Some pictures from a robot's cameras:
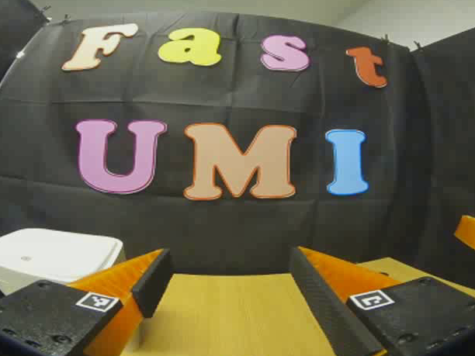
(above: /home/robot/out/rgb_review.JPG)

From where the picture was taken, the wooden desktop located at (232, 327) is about 476 mm away.
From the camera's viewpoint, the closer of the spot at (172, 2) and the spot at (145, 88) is the spot at (145, 88).
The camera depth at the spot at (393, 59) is 758 mm.
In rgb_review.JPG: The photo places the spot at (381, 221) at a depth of 770 mm.
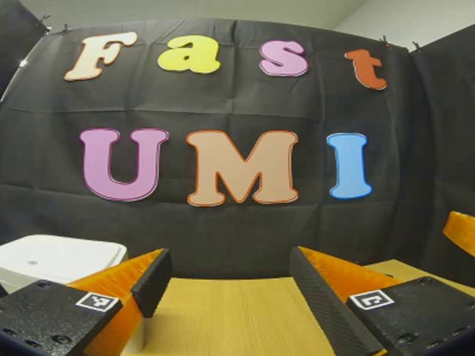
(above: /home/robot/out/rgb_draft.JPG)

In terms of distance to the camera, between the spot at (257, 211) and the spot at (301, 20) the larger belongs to the spot at (301, 20).
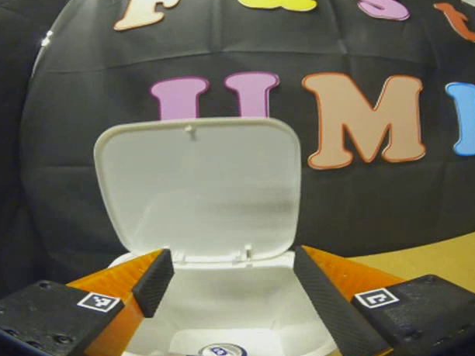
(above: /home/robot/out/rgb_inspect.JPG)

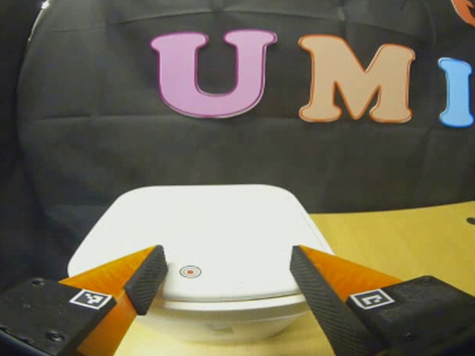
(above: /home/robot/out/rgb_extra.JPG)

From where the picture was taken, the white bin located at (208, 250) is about 196 mm away.
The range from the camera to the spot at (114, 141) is 675 mm.
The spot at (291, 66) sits 532 mm from the camera.
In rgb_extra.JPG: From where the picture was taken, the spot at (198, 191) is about 300 mm away.
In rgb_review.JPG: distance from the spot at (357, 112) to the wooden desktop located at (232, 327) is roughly 821 mm
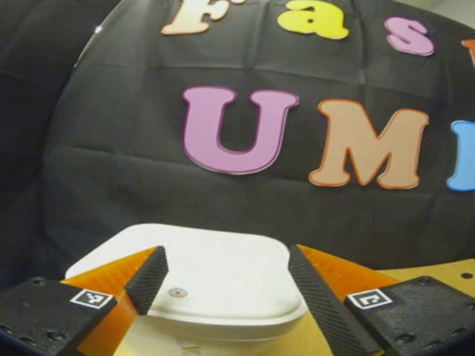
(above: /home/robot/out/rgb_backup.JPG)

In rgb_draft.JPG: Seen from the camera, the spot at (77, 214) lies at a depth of 705 mm.
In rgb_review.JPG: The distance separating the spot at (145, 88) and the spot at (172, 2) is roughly 1705 mm.
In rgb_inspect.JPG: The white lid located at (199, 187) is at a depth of 235 mm.
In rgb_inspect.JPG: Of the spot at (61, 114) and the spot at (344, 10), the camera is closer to the spot at (344, 10).
